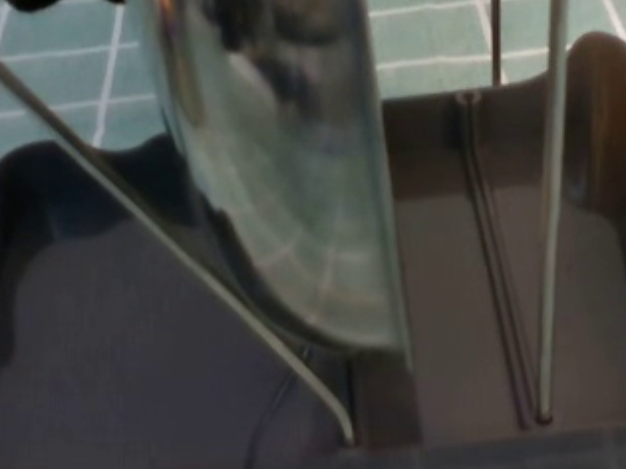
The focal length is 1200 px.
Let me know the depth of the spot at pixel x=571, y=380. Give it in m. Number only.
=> 0.407
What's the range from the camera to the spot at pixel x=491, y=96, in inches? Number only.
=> 18.6
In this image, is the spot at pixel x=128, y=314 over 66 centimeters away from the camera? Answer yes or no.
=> no
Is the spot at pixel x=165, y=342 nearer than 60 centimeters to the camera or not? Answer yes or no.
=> yes
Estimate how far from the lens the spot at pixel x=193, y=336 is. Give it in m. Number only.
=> 0.441
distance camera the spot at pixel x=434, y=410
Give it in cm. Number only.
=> 40.4
